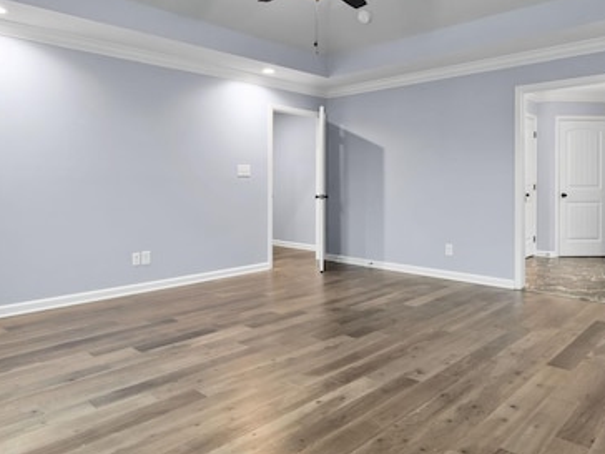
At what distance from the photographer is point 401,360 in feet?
10.4

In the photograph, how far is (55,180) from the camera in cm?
451

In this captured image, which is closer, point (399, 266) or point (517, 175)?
point (517, 175)

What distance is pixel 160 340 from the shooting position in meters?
3.68

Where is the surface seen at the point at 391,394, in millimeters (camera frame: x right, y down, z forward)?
(504, 916, 2666)

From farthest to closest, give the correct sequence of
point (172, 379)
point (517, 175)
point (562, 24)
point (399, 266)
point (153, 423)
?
point (399, 266), point (517, 175), point (562, 24), point (172, 379), point (153, 423)

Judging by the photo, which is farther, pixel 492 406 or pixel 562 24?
pixel 562 24

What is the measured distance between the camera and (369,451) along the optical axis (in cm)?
214

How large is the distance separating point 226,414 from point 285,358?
31.2 inches

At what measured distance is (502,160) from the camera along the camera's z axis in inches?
196

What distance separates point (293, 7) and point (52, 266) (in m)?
3.54

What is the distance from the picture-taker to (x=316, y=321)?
4.04m

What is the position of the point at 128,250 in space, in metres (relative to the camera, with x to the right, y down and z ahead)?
(-1.77, 0.21, 5.04)

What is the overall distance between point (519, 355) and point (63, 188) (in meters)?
4.14

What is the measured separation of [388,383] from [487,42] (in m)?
3.48

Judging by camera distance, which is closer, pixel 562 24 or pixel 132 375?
pixel 132 375

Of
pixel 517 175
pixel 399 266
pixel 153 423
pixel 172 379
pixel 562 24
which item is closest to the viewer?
pixel 153 423

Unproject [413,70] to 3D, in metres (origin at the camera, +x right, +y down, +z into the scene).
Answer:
(1.38, -1.94, 5.54)

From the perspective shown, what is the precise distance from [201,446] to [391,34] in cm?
466

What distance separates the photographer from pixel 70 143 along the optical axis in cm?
455

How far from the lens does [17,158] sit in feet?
14.1

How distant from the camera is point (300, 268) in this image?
6.39 m

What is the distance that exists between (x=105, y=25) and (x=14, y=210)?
181 centimetres
